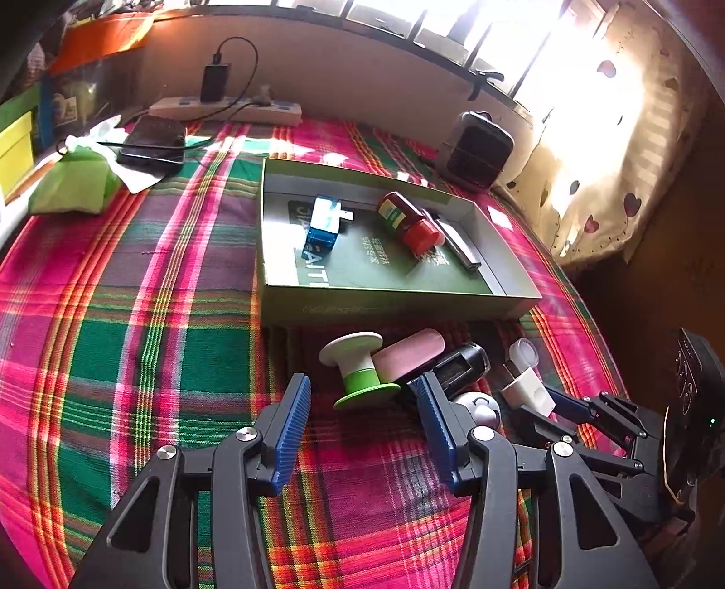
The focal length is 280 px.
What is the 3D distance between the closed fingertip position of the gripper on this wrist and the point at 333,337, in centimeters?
4.1

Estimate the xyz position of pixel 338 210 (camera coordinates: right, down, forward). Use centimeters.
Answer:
(-1.9, -7.9, 21.8)

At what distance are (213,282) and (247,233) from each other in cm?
5.4

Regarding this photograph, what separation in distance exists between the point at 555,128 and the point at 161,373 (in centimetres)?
81.2

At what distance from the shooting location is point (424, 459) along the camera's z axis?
5.38 inches

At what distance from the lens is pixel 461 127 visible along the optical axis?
0.364 metres

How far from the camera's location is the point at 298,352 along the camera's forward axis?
0.151 m

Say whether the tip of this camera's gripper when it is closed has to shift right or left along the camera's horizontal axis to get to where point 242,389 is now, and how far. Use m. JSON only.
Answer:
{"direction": "left", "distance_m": 0.060}

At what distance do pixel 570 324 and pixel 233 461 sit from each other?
395 millimetres

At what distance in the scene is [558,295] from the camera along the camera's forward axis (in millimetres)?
336

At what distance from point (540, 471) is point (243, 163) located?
0.327m

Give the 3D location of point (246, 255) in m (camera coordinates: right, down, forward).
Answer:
(-0.079, -0.036, 0.179)

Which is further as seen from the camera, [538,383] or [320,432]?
[538,383]

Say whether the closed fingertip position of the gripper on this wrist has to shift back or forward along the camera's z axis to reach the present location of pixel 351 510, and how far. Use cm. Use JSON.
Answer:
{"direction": "back", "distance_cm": 2.3}

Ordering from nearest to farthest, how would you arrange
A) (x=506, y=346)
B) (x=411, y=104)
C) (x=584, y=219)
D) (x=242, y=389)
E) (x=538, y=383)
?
(x=242, y=389)
(x=538, y=383)
(x=506, y=346)
(x=411, y=104)
(x=584, y=219)

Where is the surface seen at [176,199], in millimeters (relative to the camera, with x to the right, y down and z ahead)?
(-158, -93, 188)

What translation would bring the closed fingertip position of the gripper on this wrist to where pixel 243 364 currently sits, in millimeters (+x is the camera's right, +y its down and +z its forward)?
(-62, -5, 5)

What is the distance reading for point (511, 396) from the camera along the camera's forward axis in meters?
0.176

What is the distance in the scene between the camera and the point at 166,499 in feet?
0.145

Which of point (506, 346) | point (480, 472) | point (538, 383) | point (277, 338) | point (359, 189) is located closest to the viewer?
point (480, 472)

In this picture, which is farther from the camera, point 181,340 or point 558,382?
point 558,382

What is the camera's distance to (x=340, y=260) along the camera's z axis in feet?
0.673

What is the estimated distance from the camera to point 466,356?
0.163 m

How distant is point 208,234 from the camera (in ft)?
0.584

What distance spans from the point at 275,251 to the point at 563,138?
28.21 inches

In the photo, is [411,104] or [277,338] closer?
[277,338]

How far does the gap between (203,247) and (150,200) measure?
0.088 m
